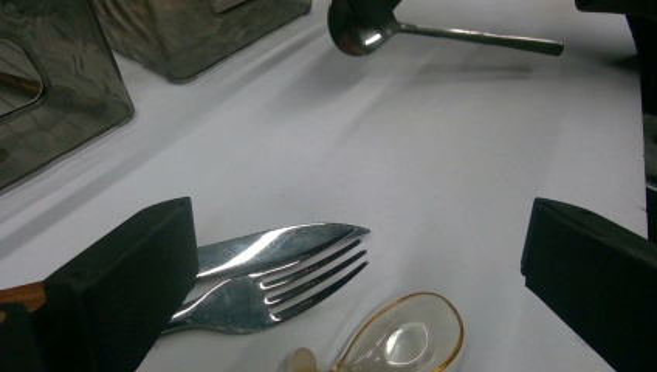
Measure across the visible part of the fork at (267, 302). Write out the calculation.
Physical span ~ 2.1 cm
Endpoints: (259, 273), (274, 325)
Span in the image = sqrt((274 - 259)**2 + (325 - 273)**2) = 54 px
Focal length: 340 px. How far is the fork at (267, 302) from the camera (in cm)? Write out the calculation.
Distance = focal length * physical span / span in the image = 340 * 2.1 / 54 = 13.2 cm
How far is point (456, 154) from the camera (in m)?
0.196
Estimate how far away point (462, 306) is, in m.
0.138
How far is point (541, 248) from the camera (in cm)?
7.4
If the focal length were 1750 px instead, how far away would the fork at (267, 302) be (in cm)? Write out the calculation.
Distance = focal length * physical span / span in the image = 1750 * 2.1 / 54 = 68.1 cm
